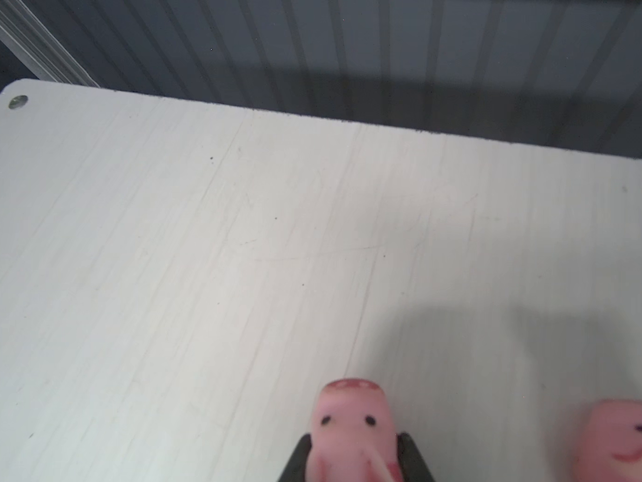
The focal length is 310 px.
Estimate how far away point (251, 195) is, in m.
0.147
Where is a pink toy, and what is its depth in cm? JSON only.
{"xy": [352, 471], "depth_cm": 7.5}
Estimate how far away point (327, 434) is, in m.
0.080
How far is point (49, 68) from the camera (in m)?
0.501
